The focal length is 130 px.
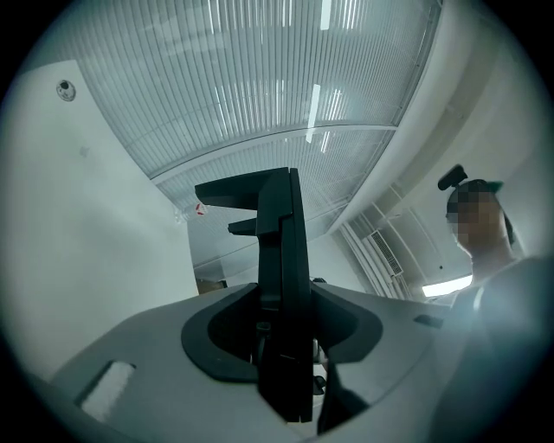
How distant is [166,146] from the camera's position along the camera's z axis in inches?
13.89

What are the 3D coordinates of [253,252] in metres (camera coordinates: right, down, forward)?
(-0.346, 0.427, 1.741)

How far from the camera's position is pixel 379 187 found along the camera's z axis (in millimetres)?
1667

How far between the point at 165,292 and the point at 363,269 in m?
3.121

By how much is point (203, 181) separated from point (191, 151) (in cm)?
16.1

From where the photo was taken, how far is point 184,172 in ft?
1.551

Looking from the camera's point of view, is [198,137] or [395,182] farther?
[395,182]

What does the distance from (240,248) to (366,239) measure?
87.55 inches

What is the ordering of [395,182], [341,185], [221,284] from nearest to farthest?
[341,185] → [395,182] → [221,284]

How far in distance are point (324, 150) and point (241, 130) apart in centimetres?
51.0

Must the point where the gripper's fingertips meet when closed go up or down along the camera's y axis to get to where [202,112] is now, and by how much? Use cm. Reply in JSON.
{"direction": "up", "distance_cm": 41.9}

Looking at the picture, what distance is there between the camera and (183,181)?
0.501 metres

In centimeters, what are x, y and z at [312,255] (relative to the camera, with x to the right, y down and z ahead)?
(69.6, 70.2, 255.1)

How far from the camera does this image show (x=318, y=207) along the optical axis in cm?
139.9

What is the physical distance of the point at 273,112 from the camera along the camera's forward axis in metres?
0.432

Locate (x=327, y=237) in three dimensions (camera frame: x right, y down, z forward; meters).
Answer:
(1.076, 0.361, 2.753)

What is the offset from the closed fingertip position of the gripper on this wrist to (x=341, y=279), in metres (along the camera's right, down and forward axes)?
(1.294, 1.168, 2.312)

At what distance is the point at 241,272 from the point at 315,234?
1613 mm

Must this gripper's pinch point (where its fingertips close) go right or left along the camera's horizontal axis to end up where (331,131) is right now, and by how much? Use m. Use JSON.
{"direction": "right", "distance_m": 0.282}

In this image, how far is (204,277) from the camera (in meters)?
1.832

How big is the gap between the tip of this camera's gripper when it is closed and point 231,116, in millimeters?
544

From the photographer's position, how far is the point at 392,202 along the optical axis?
1917mm

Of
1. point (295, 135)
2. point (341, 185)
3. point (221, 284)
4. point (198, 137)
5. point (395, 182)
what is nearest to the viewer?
point (198, 137)

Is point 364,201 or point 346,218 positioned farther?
point 346,218

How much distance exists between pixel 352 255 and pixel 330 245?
0.589m

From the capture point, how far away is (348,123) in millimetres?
586

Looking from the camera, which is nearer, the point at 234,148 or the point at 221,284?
the point at 234,148
